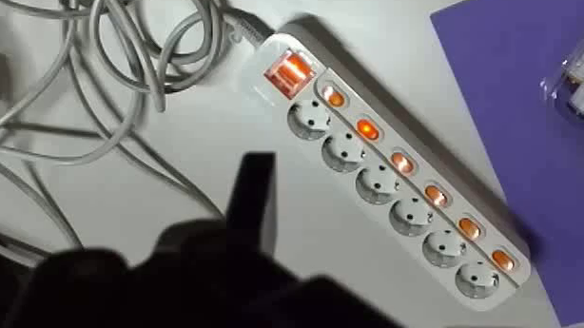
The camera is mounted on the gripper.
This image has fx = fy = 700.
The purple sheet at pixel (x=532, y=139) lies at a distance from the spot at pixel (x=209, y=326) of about 538 mm.
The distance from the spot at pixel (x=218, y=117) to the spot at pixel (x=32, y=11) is 192 mm.
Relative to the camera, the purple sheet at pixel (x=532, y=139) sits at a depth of 603 mm.
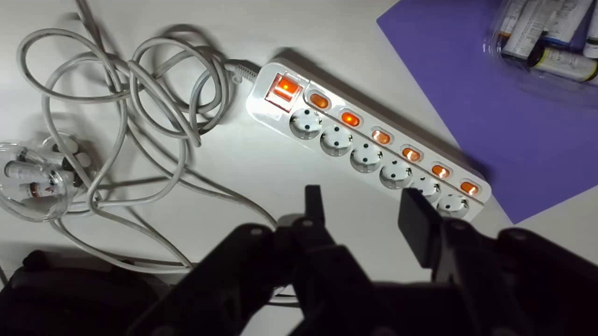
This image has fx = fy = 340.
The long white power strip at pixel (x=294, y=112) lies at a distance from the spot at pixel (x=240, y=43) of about 108 mm.
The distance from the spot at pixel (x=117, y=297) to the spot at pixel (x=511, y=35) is 648 mm.
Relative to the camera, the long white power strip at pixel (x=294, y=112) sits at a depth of 400 mm.
